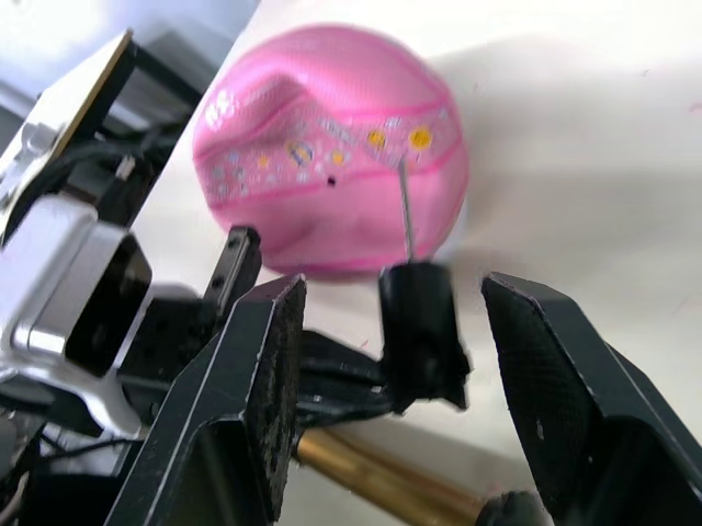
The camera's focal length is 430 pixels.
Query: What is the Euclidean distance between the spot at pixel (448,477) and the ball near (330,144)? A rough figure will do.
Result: Approximately 8 in
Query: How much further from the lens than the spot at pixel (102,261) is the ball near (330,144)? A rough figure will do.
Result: Approximately 5 in
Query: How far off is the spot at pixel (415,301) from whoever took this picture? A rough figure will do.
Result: Approximately 4 in
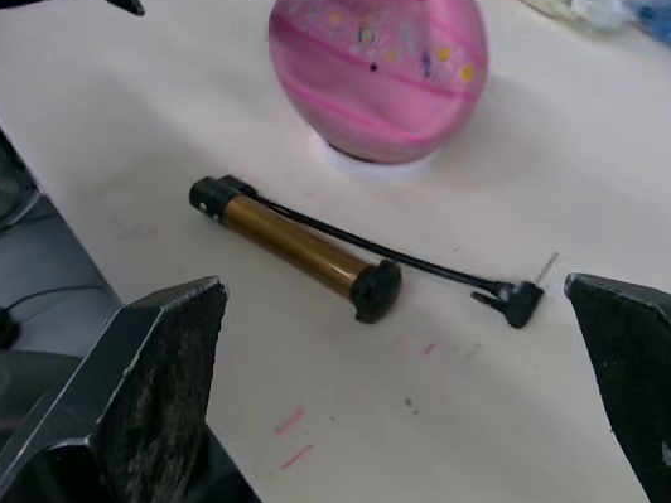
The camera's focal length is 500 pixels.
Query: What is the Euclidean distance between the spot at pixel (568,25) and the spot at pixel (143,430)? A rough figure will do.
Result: Approximately 27 in
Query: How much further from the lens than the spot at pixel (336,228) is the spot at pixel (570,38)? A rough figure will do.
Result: Approximately 7 in
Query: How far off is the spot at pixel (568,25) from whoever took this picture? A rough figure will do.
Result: Approximately 23 in
